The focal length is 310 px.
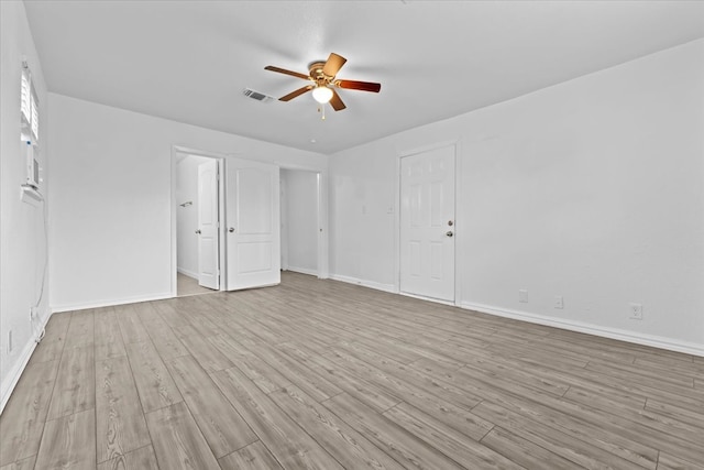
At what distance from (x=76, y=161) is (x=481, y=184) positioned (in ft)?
16.0

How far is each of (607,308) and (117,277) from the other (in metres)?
5.48

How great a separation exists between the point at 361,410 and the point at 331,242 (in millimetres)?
4577

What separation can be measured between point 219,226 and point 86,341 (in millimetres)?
2508

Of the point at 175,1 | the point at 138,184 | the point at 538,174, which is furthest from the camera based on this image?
the point at 138,184

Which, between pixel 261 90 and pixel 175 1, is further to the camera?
pixel 261 90

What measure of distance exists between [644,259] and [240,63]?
3.98 metres

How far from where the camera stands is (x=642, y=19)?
2191 millimetres

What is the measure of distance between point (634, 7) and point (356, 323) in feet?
10.9

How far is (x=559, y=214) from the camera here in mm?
3168

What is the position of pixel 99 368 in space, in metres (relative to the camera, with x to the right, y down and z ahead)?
(-1.79, 0.94, 2.18)

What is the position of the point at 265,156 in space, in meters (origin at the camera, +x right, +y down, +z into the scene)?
(-1.50, -1.36, 5.33)

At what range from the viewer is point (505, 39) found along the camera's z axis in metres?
2.42

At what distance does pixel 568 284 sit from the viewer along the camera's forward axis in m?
3.11

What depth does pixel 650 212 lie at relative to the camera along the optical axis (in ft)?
8.73

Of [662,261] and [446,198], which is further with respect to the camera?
[446,198]

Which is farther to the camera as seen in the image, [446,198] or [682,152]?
[446,198]

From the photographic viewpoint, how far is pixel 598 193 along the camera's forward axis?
115 inches

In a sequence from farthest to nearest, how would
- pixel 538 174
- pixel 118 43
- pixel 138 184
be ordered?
pixel 138 184
pixel 538 174
pixel 118 43

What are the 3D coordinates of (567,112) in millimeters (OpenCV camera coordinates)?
(2167, -1231, 3096)

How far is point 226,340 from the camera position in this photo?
2.73m

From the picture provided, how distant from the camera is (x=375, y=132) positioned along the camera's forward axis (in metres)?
4.79

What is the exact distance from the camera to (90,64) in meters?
2.86
